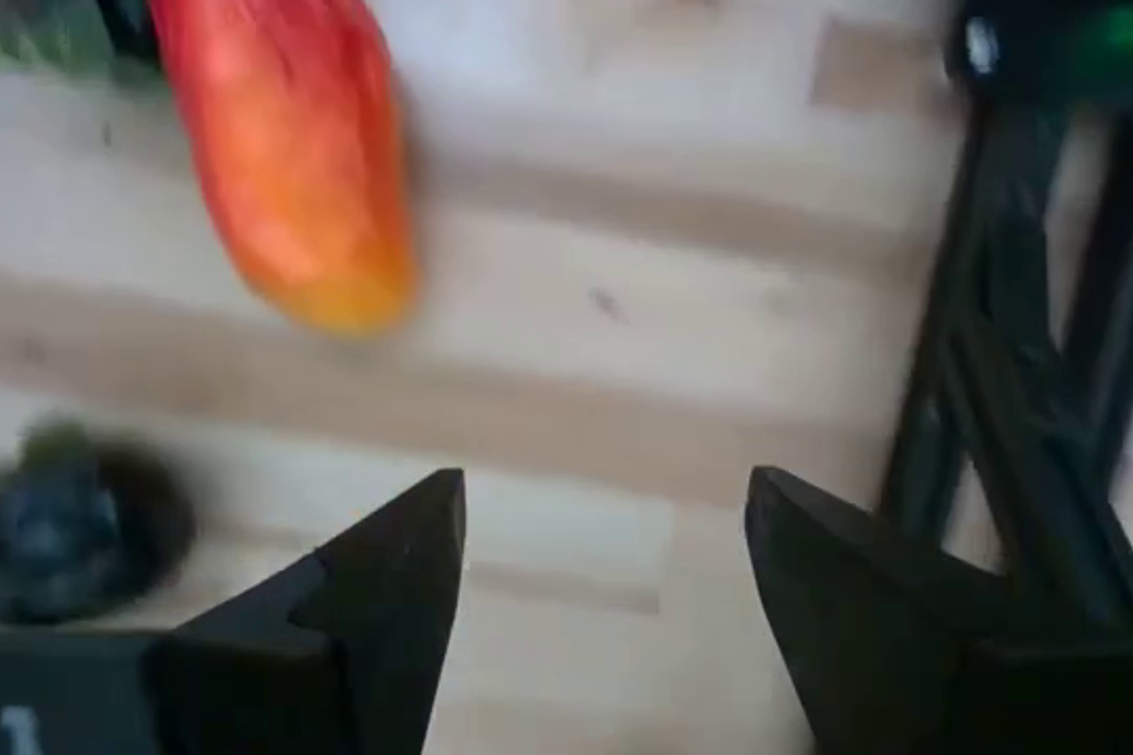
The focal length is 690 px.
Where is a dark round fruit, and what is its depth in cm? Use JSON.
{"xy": [72, 527], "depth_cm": 19.9}
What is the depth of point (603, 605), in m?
0.27
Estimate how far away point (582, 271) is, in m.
0.24
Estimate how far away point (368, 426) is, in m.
0.25
